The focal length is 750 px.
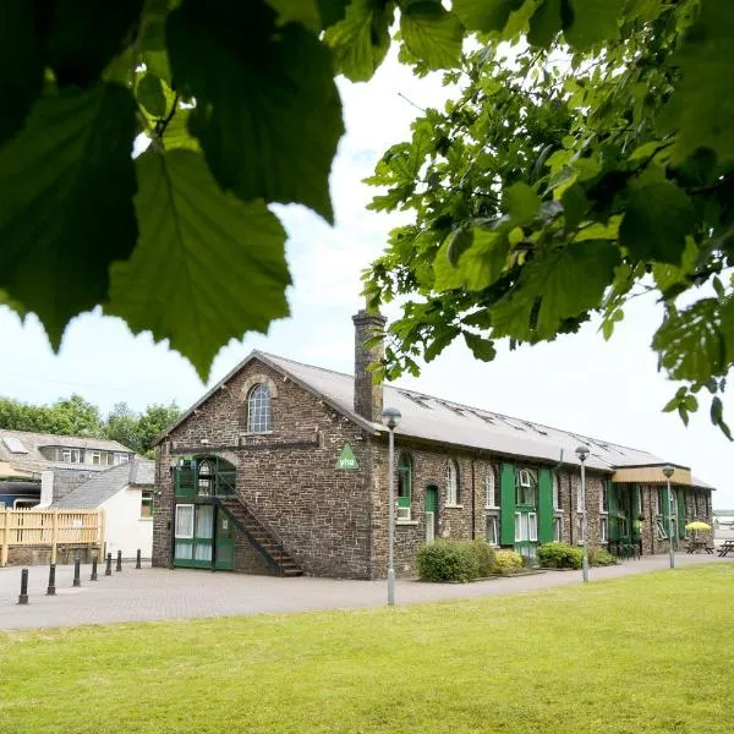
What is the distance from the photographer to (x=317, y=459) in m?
23.1

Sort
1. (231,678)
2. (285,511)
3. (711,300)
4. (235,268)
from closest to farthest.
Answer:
(235,268)
(711,300)
(231,678)
(285,511)

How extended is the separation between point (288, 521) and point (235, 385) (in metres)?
4.96

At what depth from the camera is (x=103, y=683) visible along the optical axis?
814 centimetres

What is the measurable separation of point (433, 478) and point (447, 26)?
23.3 metres

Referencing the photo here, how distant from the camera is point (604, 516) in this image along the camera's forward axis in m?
36.0

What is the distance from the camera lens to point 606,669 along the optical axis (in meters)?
8.83

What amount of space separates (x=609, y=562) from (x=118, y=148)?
31763mm

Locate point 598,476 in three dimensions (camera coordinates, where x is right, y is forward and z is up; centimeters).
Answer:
(1120, 3622, -529)

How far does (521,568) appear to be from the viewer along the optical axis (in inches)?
976

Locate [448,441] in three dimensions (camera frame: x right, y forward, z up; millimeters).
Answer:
(2675, 24641, -2433)

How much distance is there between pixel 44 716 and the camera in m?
6.82

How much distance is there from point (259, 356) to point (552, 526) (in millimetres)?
14701

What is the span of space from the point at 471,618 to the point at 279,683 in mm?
5952

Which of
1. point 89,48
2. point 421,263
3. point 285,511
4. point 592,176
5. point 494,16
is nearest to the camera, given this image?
point 89,48

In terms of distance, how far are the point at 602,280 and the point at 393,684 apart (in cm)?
726

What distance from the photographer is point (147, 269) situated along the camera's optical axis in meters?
0.76

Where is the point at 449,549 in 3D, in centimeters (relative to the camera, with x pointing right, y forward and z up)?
(233, 2119, -517)

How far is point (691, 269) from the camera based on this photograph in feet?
6.94

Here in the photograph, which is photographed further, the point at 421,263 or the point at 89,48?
the point at 421,263

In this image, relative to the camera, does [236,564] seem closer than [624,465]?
Yes

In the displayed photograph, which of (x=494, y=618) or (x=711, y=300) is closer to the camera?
(x=711, y=300)

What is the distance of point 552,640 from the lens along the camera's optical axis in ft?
35.7
